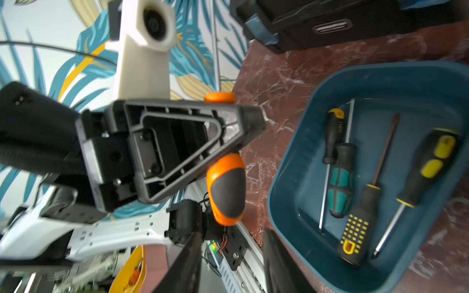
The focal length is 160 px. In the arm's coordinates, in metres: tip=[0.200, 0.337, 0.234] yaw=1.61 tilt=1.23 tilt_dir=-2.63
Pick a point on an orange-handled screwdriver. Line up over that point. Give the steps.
Orange-handled screwdriver: at (226, 193)
Where the gripper would land: (359, 245)
Gap right in the image ~ 0.008 m, after correcting for the viewing angle (in raw pixels, the point is left of the landing spot)
Gap up in the image ~ 0.021 m
Image right, in the arm's axes = (cos(yaw), sin(yaw)) = (cos(1.61), sin(1.61)) = (-0.039, 0.999)
Image up, in the arm's axes = (-sin(yaw), cos(yaw)) = (-0.999, -0.039)
Move = gap right * image right + gap up * image up = 0.008 * (-0.039, 0.999) + 0.021 * (-0.999, -0.039) = (-0.021, 0.007) m
Goal = tip + move = (0.200, 0.337) + (-0.021, 0.007) = (0.179, 0.344) m
Length of the move = sqrt((-0.021)**2 + 0.007**2) = 0.022 m
Lined up before the move (within 0.02 m)? 0.022 >= 0.02, so no
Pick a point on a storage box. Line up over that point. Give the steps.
Storage box: at (283, 164)
Where the gripper would land: (359, 245)
Gap right in the image ~ -0.060 m
Gap up in the image ~ 0.108 m
Image right, in the arm's axes = (cos(yaw), sin(yaw)) = (cos(1.61), sin(1.61)) = (-0.039, 0.999)
Image up, in the arm's axes = (-sin(yaw), cos(yaw)) = (-0.999, -0.039)
Move = gap right * image right + gap up * image up = -0.060 * (-0.039, 0.999) + 0.108 * (-0.999, -0.039) = (-0.106, -0.064) m
Goal = tip + move = (0.200, 0.337) + (-0.106, -0.064) = (0.094, 0.273) m
Length of the move = sqrt((-0.106)**2 + (-0.064)**2) = 0.124 m
Lined up before the move (within 0.02 m)? 0.124 >= 0.02, so no
